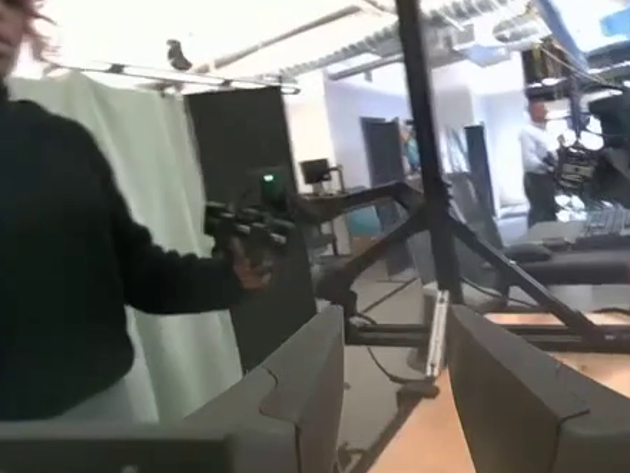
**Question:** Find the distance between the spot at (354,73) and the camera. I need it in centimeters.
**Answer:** 559 centimeters

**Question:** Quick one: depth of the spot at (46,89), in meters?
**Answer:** 2.06 meters

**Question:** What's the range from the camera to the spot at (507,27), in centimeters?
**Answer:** 544 centimeters

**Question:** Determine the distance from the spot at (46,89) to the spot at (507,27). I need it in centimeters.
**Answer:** 521 centimeters

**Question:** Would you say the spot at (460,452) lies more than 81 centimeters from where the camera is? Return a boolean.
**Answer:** false

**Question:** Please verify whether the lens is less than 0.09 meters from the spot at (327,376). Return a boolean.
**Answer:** true

